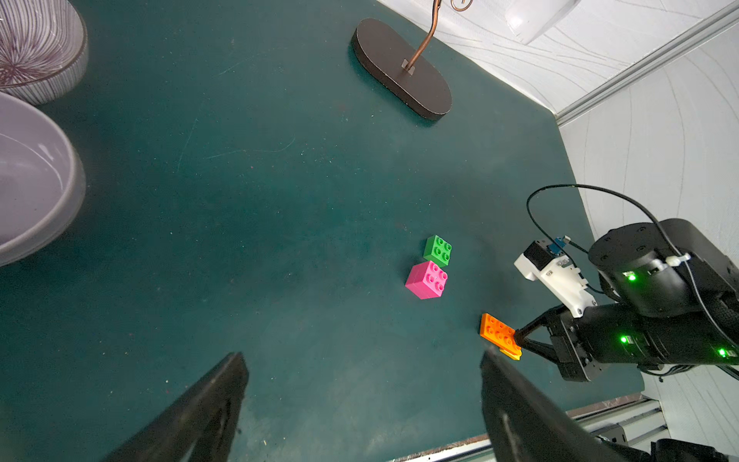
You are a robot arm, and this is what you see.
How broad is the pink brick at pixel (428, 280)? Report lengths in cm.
Somewhere near 4.5 cm.

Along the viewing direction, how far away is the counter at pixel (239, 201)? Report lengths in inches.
10.9 in from the camera.

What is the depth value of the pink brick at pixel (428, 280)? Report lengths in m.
That's 0.316 m.

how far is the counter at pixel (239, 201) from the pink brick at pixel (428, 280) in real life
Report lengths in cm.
It comes to 23.2 cm.

